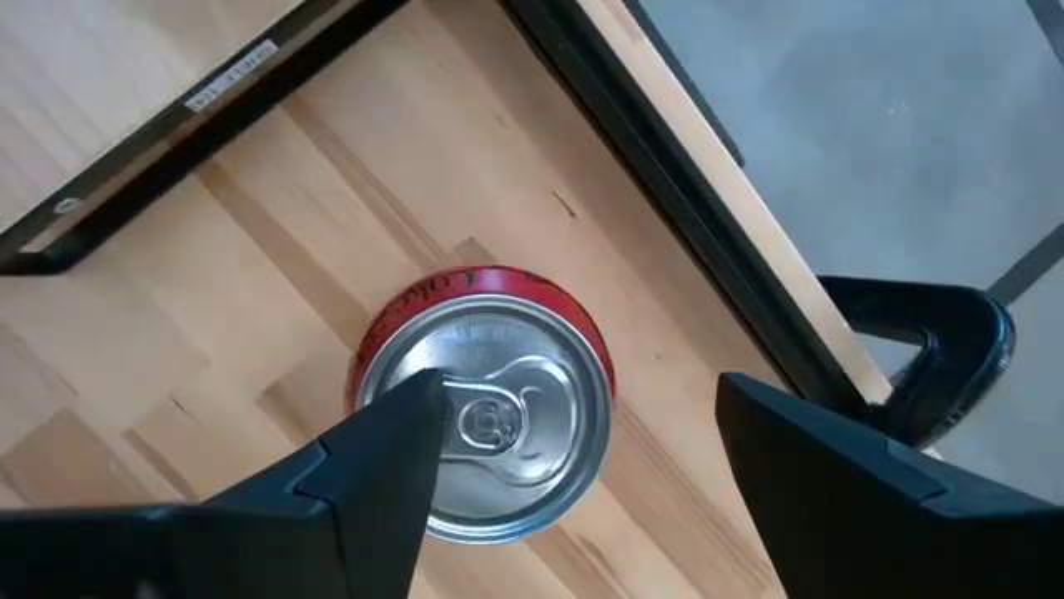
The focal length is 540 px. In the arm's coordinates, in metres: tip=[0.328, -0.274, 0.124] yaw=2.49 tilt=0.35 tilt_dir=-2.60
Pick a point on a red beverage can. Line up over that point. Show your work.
Red beverage can: pixel (482, 425)
Where the gripper would land: (587, 387)
Gap right in the picture ≈ -0.022 m
Gap up in the picture ≈ -0.007 m
Picture right, in the arm's axes = (cos(yaw), sin(yaw)) = (cos(2.49), sin(2.49)) = (-0.795, 0.606)
Picture up, in the arm's axes = (-sin(yaw), cos(yaw)) = (-0.606, -0.795)
Move = gap right · picture right + gap up · picture up = -0.022 · (-0.795, 0.606) + (-0.007) · (-0.606, -0.795) = (0.022, -0.008) m
Goal = tip + move = (0.328, -0.274) + (0.022, -0.008) = (0.350, -0.282) m
Distance to move = √(0.022² + (-0.008)²) = 0.023 m
Already lined up (within 0.02 m)? 0.023 ≥ 0.02, so no
